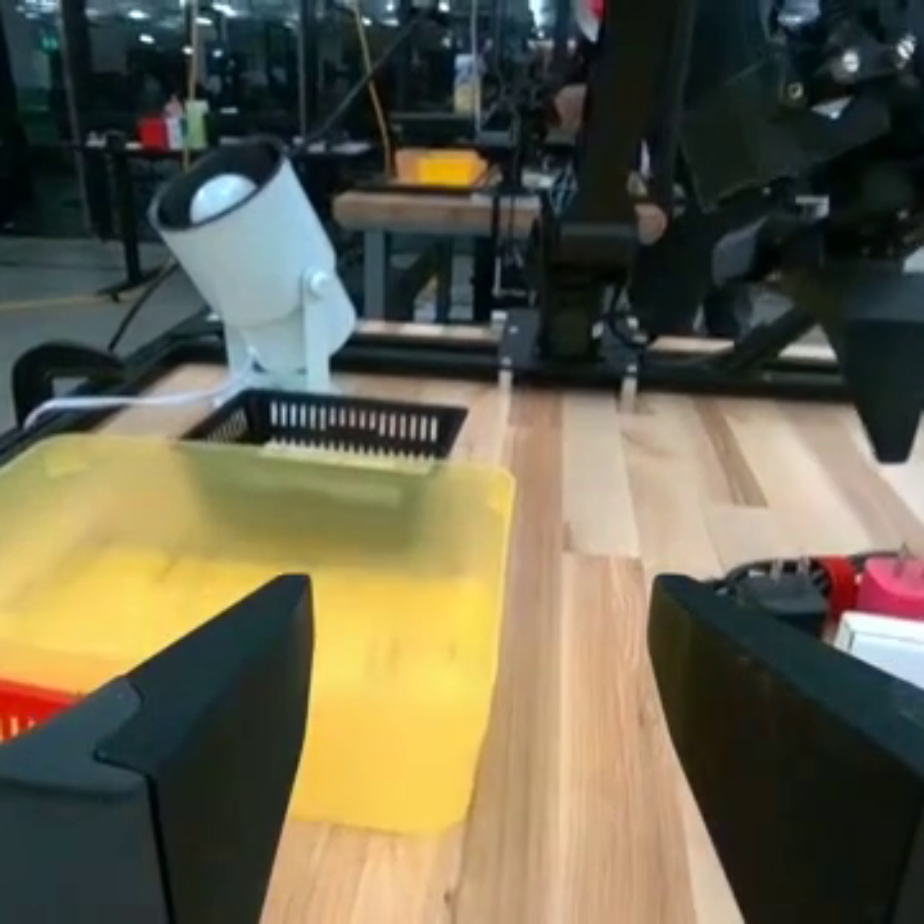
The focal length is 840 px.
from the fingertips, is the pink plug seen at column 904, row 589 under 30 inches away Yes.
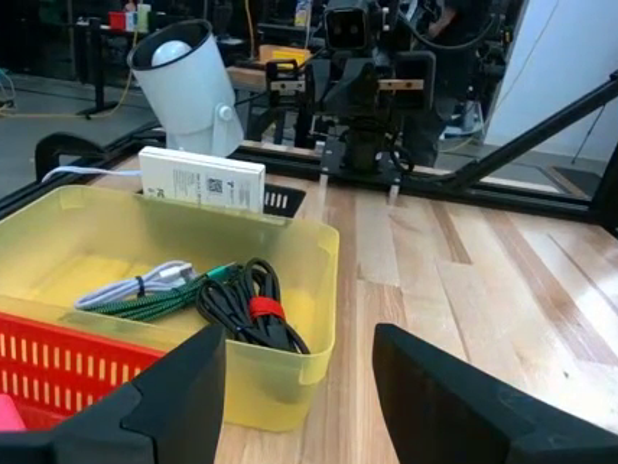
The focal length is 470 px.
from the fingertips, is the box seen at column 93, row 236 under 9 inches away No.
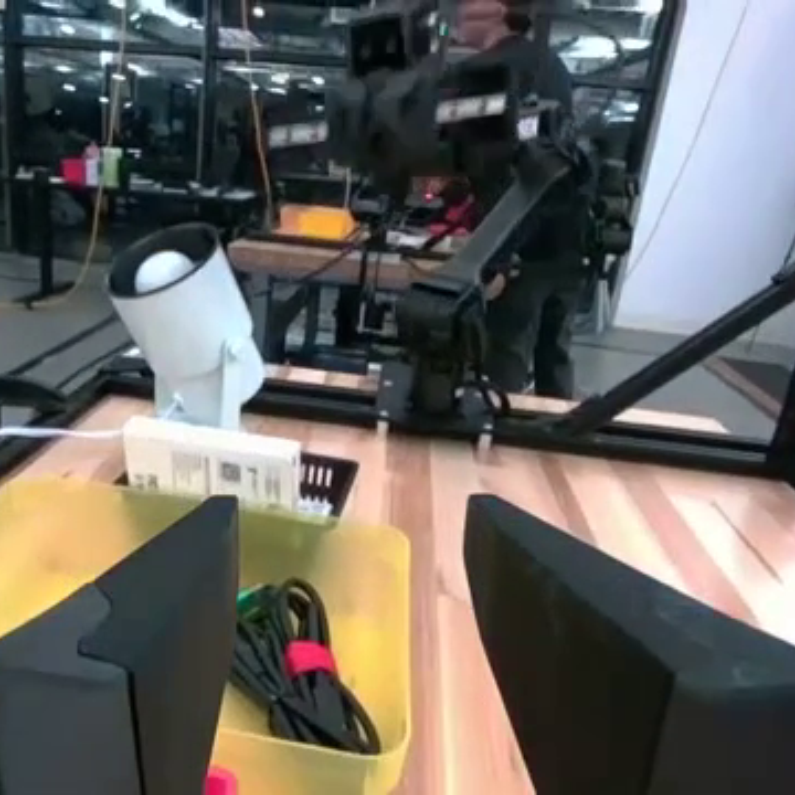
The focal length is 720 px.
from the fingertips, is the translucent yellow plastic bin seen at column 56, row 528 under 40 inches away Yes.
